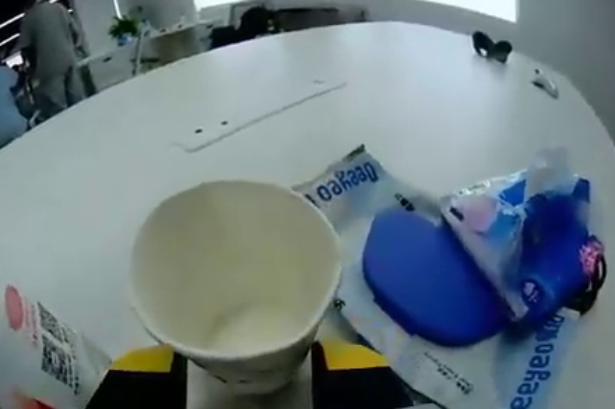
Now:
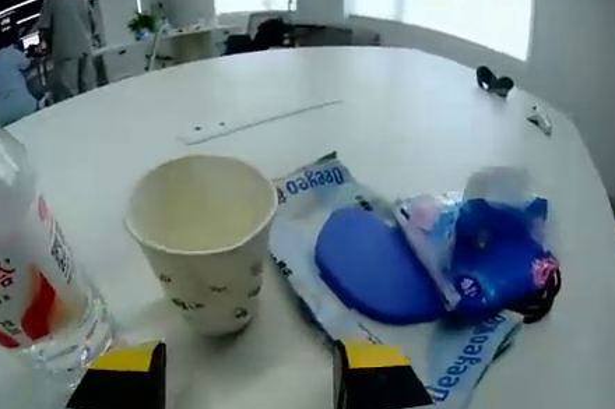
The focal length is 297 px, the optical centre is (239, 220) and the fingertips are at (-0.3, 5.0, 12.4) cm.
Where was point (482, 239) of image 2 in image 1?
[537, 233]
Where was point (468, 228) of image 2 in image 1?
[528, 226]
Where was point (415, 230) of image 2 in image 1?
[470, 233]
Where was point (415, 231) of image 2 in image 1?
[470, 233]
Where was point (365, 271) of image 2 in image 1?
[420, 287]
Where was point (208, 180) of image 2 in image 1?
[234, 209]
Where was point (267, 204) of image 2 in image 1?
[325, 240]
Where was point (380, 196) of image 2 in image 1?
[421, 192]
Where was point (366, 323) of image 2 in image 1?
[432, 350]
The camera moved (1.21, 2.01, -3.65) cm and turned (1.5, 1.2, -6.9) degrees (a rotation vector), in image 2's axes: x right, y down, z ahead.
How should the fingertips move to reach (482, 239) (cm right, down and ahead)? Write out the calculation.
Same point in image 1: (537, 233)
Lens distortion: too large to triangulate
Depth ≈ 15.1 cm
Right of the camera ≈ 16.6 cm
Down from the camera ≈ 1.3 cm
From the fingertips = (right, down, depth) - fingertips = (16.6, 1.3, 15.1) - (-0.3, 5.0, 12.4) = (16.9, -3.7, 2.7) cm
Between the fingers? no
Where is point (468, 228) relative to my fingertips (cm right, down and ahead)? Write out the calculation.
Same point in image 1: (528, 226)
Lens distortion: too large to triangulate
Depth ≈ 14.2 cm
Right of the camera ≈ 14.1 cm
Down from the camera ≈ 0.5 cm
From the fingertips = (right, down, depth) - fingertips = (14.1, 0.5, 14.2) - (-0.3, 5.0, 12.4) = (14.4, -4.5, 1.8) cm
Between the fingers? no
